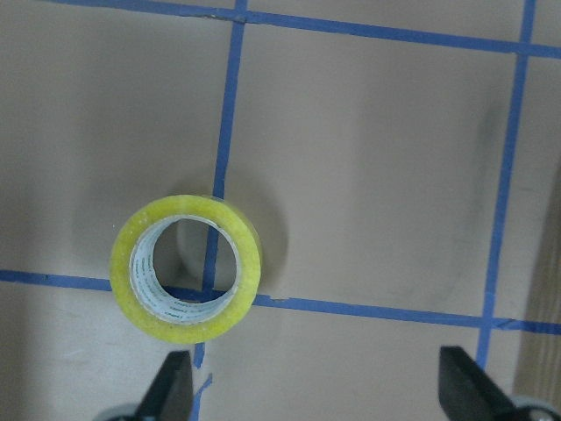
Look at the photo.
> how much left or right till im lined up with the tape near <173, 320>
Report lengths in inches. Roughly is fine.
4 in to the left
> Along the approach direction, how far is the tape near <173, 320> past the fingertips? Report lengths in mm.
139 mm
